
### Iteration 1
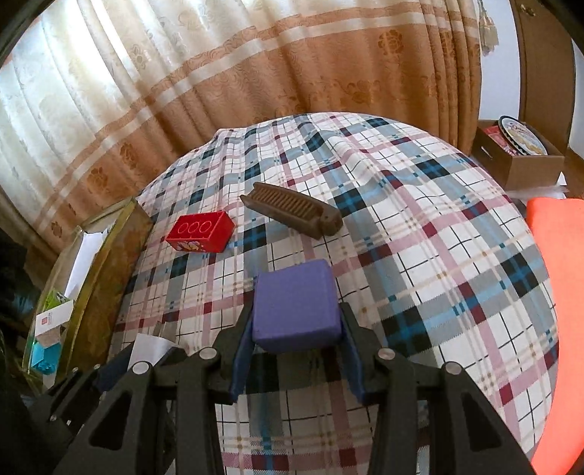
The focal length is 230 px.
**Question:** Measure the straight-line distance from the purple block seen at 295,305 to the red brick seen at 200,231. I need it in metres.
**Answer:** ~0.13 m

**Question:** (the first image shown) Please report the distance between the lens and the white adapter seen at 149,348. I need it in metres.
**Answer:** Somewhere near 0.12 m.


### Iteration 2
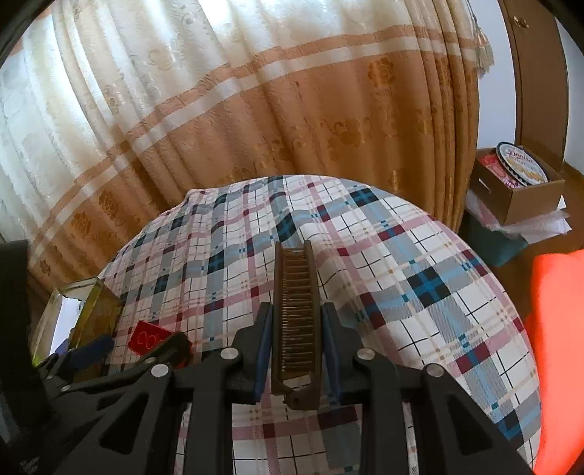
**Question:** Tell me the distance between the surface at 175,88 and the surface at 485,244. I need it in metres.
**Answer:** It's about 1.01 m.

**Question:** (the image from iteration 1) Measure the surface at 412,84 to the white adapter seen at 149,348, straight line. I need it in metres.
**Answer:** That's roughly 0.76 m.

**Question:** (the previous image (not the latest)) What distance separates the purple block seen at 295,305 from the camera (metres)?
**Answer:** 0.10 m or so.

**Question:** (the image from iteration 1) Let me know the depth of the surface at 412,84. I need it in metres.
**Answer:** It's about 0.48 m away.

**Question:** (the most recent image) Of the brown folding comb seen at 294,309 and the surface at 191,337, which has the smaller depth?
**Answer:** The brown folding comb seen at 294,309 is nearer the lens.

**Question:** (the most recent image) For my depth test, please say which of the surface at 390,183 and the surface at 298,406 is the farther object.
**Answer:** The surface at 390,183 is the more distant one.

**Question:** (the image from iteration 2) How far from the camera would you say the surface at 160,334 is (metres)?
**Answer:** It's about 0.15 m away.

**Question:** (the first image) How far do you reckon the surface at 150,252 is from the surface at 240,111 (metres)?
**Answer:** approx 0.40 m

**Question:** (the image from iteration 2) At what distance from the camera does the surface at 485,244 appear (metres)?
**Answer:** 0.61 m from the camera.

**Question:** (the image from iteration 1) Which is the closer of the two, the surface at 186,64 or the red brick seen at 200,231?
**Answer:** Going with the red brick seen at 200,231.

